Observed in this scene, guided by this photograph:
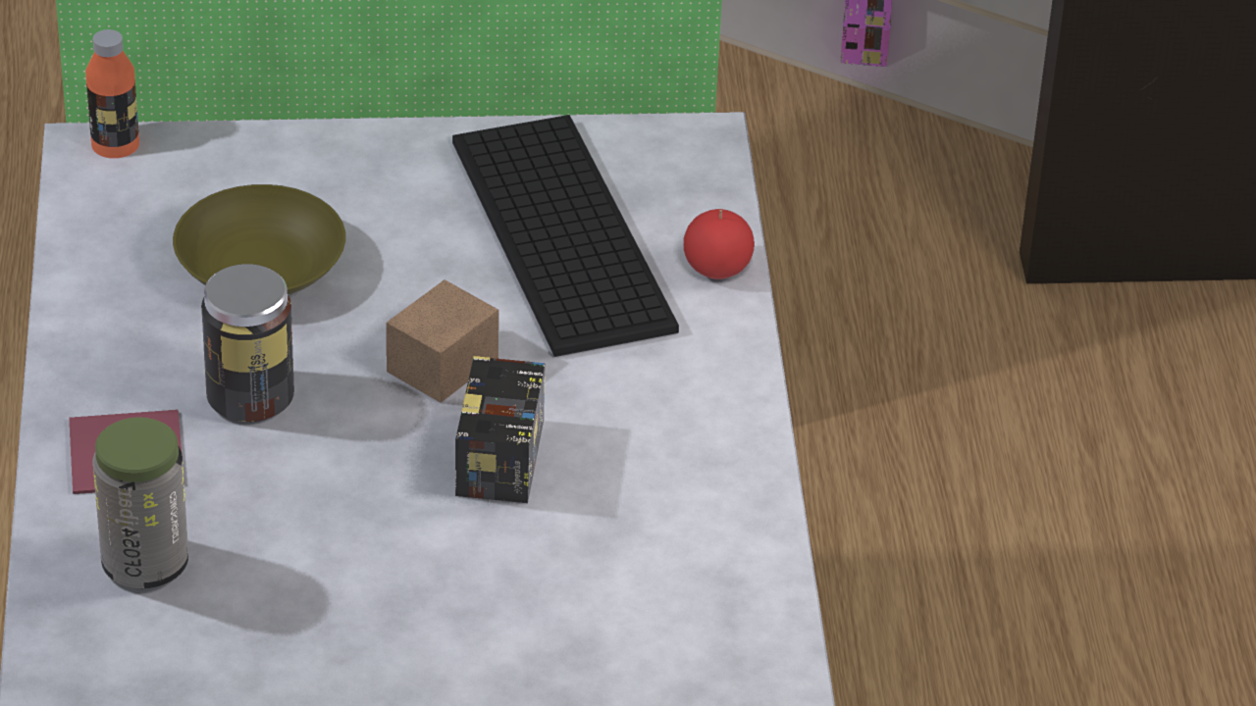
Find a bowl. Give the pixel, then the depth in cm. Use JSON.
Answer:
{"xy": [261, 233], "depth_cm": 378.7}

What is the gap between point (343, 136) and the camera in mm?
3921

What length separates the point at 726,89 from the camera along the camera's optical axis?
5358mm

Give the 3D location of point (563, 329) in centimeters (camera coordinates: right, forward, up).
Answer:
(-6.4, 367.1, 2.3)

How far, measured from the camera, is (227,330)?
350.0 centimetres

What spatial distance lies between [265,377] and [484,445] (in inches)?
9.21

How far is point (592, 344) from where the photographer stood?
3.668 meters

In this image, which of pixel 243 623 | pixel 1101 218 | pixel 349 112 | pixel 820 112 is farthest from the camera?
pixel 820 112

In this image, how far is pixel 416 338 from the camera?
140.94 inches

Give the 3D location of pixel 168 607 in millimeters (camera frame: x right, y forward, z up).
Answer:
(-419, 3386, -232)

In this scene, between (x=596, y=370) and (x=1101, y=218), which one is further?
(x=1101, y=218)

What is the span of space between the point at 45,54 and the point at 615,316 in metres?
1.915

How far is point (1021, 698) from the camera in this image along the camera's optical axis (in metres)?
4.460

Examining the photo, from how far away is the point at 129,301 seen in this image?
3.708m

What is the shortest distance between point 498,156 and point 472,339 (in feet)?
1.102

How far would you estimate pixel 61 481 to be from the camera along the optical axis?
350.7 cm

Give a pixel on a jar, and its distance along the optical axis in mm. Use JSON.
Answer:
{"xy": [140, 503], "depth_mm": 3325}

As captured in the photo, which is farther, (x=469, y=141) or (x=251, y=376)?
(x=469, y=141)

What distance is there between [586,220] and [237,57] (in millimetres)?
677
